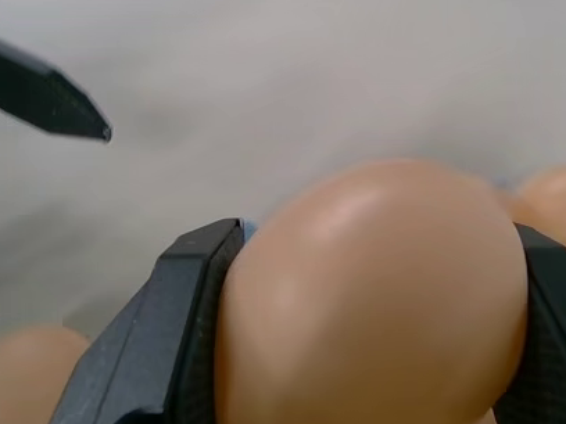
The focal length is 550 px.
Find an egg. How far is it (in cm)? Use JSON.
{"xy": [373, 309], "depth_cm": 6.4}
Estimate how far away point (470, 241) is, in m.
0.07
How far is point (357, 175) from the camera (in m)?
0.08
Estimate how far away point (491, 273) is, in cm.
6.9
